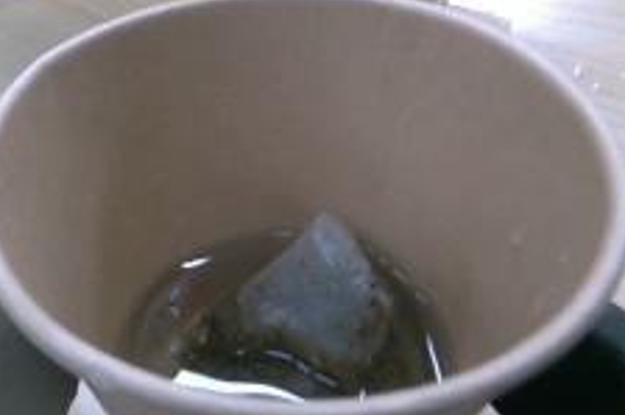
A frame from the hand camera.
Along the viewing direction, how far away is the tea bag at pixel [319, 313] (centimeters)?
10.6 cm

